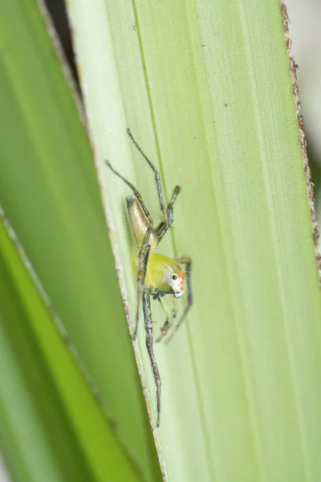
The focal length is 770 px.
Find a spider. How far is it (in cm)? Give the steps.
Position in the image: (156, 266)
Endpoints: (127, 128), (159, 425)
Size in the image = √((159 − 127)² + (425 − 128)²) = 299 px
Real size ≈ 2.2 cm
Depth = focal length × real size / size in the image = 770 × 2.2 / 299 = 5.7 cm
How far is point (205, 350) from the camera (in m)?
0.05
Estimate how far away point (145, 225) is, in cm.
5.7
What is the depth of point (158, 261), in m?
0.06
